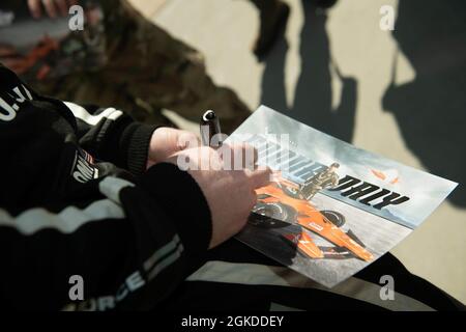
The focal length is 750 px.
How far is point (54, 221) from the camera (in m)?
0.885
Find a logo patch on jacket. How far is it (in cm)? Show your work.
Pixel: (84, 167)
Edges: (81, 148), (86, 182)
Apparent size = sqrt((86 - 81)^2 + (182 - 148)^2) = 34 px
Real size: about 4.6 cm
Depth = focal length * real size / apparent size = 750 * 4.6 / 34 = 101.5 cm
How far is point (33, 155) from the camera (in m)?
0.945
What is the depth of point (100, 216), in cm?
89.8
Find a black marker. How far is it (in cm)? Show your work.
Pixel: (210, 130)
Edges: (208, 110), (212, 146)
Apparent size = sqrt((212 - 208)^2 + (146 - 110)^2) = 36 px
Real size: about 5.2 cm
Depth = focal length * real size / apparent size = 750 * 5.2 / 36 = 108.3 cm
